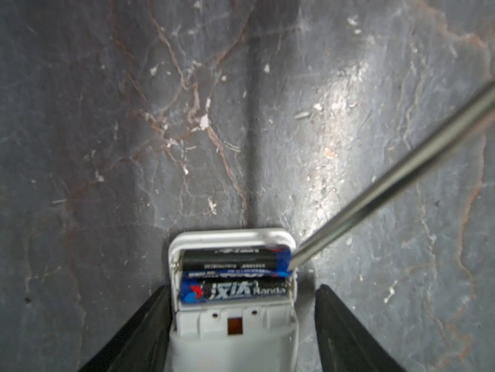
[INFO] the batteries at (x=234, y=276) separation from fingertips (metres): 0.020
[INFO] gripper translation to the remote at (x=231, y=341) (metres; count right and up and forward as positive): [-0.004, -0.002, -0.015]
